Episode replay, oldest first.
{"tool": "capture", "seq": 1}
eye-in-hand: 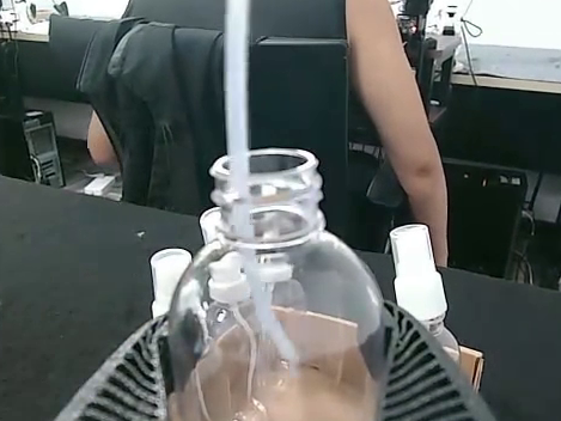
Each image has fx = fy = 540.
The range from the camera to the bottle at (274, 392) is 11.2 centimetres.
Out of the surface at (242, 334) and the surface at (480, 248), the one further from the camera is the surface at (480, 248).
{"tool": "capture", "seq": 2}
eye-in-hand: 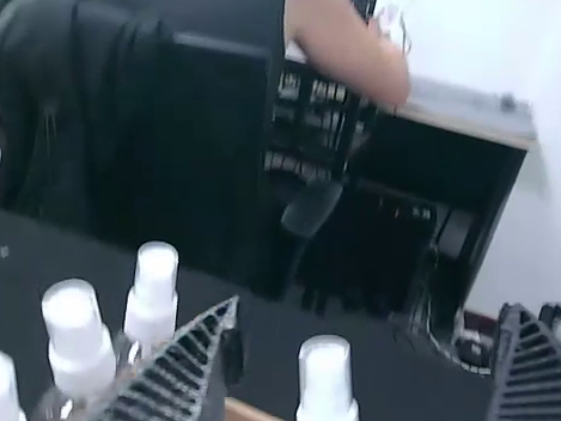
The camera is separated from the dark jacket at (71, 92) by 60.6 centimetres.
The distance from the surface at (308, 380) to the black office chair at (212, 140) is 53.0 centimetres.
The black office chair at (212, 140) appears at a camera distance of 68.7 centimetres.
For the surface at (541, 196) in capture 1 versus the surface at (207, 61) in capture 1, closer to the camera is the surface at (207, 61) in capture 1.
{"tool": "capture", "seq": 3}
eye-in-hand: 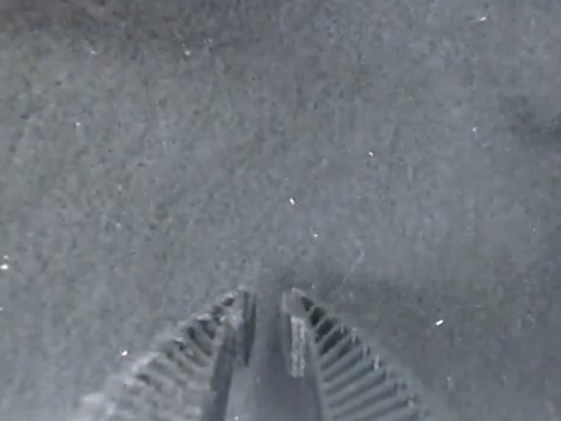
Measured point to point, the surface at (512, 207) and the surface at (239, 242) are 7.3 centimetres apart.
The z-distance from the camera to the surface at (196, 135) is 14.5 centimetres.
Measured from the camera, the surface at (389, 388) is 9.7 centimetres away.
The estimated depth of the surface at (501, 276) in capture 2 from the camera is 148.9 centimetres.
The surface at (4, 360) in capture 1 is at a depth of 37.7 centimetres.
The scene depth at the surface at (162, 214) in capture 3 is 14.1 centimetres.
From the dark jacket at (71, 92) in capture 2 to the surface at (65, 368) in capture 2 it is 47.6 centimetres.
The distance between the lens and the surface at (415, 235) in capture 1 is 23.8 centimetres.
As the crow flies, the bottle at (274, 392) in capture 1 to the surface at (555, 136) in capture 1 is 177.6 centimetres.
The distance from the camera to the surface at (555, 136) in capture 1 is 165.1 centimetres.
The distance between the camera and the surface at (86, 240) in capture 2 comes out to 47.1 centimetres.
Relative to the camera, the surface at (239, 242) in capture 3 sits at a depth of 14.0 centimetres.
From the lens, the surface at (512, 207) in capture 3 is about 14.3 centimetres away.
